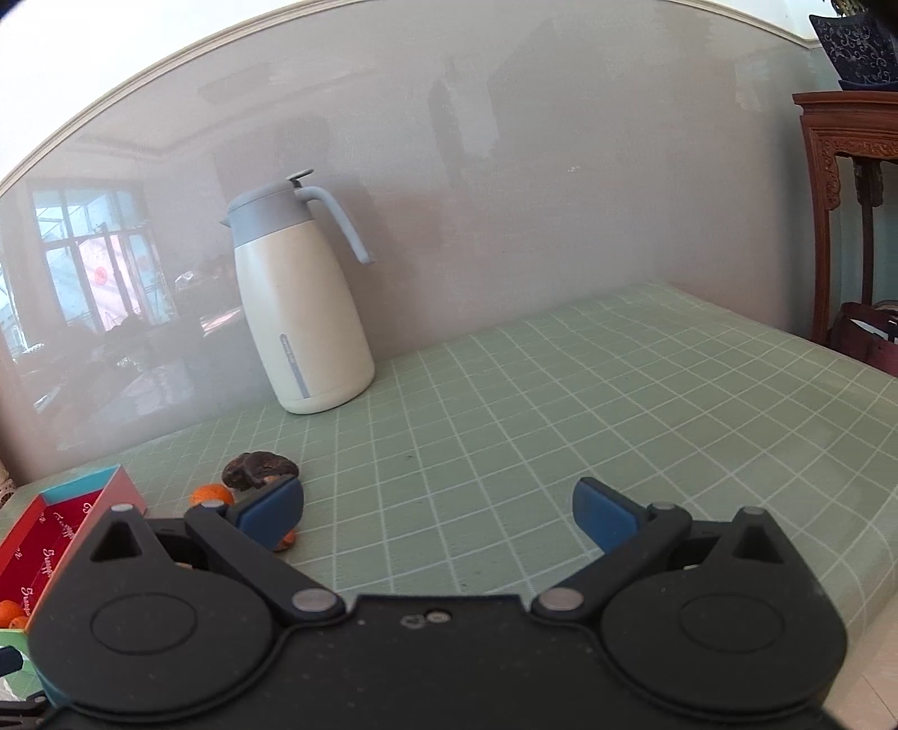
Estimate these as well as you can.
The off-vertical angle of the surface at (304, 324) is 7°.
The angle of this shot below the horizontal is 22°.
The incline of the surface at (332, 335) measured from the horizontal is 87°.
